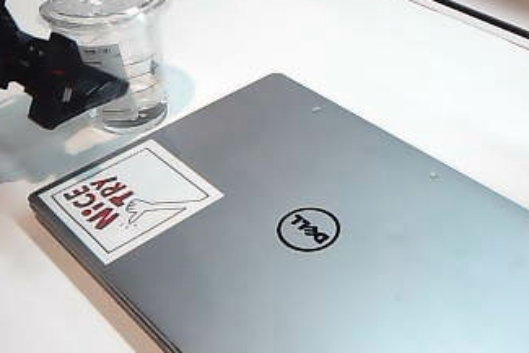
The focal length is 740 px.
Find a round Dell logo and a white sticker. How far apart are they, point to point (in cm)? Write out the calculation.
Round Dell logo: at (300, 230), depth ≈ 47.1 cm
White sticker: at (124, 199), depth ≈ 49.9 cm
Gap across the image ≈ 12.0 cm
Depth gap = 49.9 − 47.1 = 2.8 cm
Distance = √(gap across the image² + depth gap²) = √(12.0² + 2.8²) = 12.3 cm
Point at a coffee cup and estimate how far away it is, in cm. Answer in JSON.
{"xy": [111, 49], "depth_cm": 53.8}
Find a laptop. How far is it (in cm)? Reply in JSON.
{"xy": [397, 291], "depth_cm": 42.8}
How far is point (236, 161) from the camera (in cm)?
52.8
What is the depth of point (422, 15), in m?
0.743
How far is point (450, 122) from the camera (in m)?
0.594
